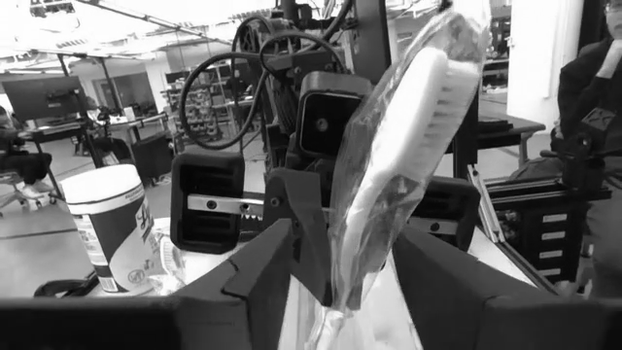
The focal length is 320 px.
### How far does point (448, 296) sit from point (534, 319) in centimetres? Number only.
2.4

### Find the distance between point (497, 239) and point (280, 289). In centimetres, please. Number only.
65.1

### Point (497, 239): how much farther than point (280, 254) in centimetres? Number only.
53.0

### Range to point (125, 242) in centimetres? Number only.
54.5

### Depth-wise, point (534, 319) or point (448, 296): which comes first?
point (534, 319)

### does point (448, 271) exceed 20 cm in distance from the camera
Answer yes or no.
No

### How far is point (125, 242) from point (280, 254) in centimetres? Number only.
56.7

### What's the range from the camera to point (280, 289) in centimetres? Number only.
8.7

